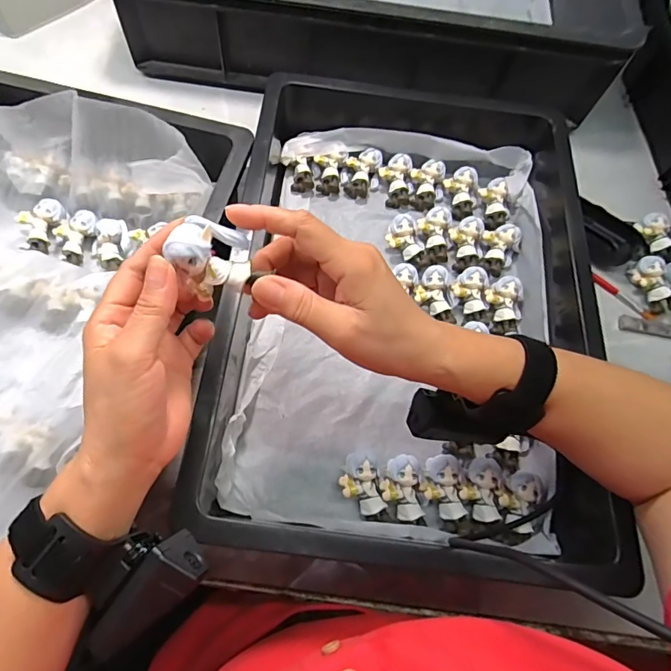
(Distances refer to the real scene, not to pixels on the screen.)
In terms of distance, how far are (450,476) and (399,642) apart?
0.481 feet

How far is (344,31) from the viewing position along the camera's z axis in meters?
0.479

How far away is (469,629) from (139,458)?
20.1cm

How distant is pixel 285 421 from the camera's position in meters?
0.398

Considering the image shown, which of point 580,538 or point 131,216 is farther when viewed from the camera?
point 131,216

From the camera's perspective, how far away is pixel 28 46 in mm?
538

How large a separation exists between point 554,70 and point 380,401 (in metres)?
0.414

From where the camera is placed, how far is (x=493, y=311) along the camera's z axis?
468 millimetres

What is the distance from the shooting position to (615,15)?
1.655 ft

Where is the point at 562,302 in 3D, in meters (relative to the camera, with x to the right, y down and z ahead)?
(0.222, -0.033, 0.451)

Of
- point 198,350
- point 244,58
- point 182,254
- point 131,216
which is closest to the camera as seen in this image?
point 182,254

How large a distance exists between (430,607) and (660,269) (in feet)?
1.300

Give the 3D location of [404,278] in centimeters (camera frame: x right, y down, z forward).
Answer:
(6.8, -5.7, 45.1)

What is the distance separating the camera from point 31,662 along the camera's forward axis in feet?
0.708

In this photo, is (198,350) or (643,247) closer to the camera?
(198,350)

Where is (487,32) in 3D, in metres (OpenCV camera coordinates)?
(0.159, -0.319, 0.478)

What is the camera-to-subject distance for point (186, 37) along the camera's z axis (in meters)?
0.503

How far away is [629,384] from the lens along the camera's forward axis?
275 mm

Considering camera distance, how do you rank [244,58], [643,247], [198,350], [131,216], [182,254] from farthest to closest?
[244,58] → [643,247] → [131,216] → [198,350] → [182,254]

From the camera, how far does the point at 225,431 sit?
1.133 ft

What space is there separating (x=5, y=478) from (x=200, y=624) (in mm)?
220

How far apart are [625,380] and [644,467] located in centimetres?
5.2

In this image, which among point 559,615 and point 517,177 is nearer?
point 559,615
